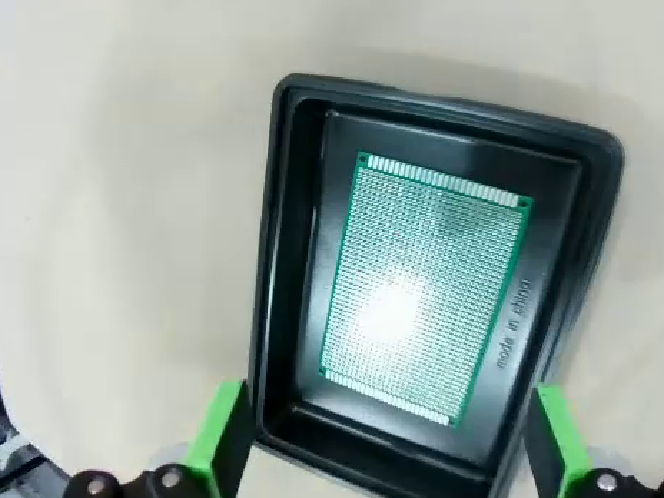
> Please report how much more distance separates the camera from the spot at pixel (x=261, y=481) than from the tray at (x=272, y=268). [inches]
3.3
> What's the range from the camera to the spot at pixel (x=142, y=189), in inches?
11.7
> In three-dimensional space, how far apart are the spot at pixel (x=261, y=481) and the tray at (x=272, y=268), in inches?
6.7
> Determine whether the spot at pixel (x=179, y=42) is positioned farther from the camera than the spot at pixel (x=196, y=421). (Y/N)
N
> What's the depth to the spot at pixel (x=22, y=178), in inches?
14.2
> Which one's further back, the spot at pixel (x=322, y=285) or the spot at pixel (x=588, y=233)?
spot at pixel (x=322, y=285)
